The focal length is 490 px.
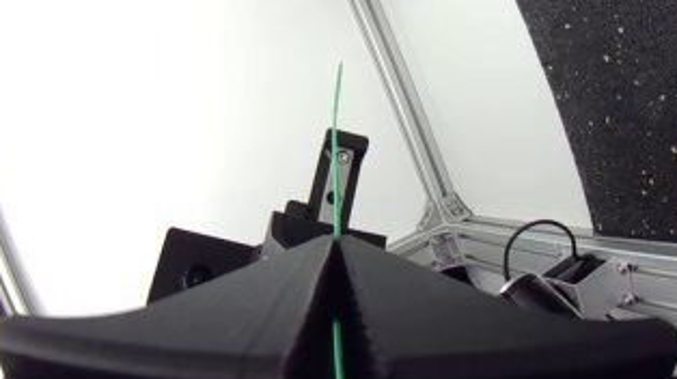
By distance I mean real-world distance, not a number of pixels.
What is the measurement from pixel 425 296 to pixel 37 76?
0.834 metres

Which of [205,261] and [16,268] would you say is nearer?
[205,261]

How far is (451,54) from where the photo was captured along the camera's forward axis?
0.672m

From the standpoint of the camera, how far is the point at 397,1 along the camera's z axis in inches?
29.25

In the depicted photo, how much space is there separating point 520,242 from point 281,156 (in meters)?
0.404

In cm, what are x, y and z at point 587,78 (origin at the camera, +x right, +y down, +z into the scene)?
(24.5, -10.2, 42.9)

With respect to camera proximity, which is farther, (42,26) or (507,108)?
(42,26)

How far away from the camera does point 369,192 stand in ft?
2.790

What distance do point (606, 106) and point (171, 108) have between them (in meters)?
0.633

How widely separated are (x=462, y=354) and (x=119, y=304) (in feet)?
2.696

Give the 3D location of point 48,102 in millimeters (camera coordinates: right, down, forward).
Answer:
(-482, -129, 704)

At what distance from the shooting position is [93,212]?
734 millimetres

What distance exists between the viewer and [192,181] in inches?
30.46

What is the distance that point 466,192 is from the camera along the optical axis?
0.810 metres

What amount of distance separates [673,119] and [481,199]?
1.412 feet

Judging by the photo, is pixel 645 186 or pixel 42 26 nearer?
pixel 645 186

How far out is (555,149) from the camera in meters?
0.542

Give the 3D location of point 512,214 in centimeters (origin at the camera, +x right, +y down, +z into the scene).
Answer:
(25.7, 4.2, 70.1)

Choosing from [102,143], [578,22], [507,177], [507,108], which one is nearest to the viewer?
[578,22]

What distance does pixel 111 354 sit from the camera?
0.131ft

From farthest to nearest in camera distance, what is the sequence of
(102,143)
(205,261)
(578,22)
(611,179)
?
(102,143)
(611,179)
(578,22)
(205,261)

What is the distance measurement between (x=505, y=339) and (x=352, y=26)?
838 mm

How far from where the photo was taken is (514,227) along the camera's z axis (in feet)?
2.216
